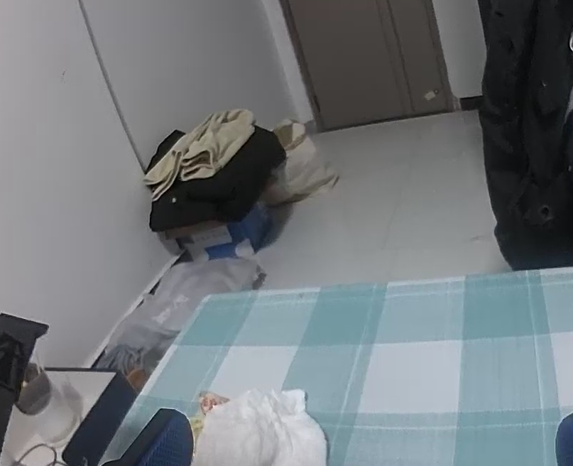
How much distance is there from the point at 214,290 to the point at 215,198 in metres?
0.292

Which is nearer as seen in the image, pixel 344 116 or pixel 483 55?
pixel 483 55

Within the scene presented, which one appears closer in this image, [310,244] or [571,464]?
[571,464]

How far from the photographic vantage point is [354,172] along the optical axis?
189.1 cm

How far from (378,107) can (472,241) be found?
155.7 cm

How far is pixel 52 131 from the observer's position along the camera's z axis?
3.712 feet

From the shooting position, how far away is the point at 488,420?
246 millimetres

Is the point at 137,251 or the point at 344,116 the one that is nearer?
the point at 137,251

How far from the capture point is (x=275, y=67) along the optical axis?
2443mm

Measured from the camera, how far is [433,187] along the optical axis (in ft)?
5.047

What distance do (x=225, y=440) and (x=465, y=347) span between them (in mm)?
192

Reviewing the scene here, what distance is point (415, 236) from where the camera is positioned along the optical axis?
1280mm

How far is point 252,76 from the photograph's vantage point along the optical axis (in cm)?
220.6

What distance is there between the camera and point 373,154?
203.2cm

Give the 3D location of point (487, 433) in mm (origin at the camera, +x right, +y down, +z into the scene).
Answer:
(125, 128, 237)

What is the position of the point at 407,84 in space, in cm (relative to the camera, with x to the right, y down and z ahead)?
(65.9, -86.9, 236.5)

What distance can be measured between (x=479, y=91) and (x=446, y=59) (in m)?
0.263
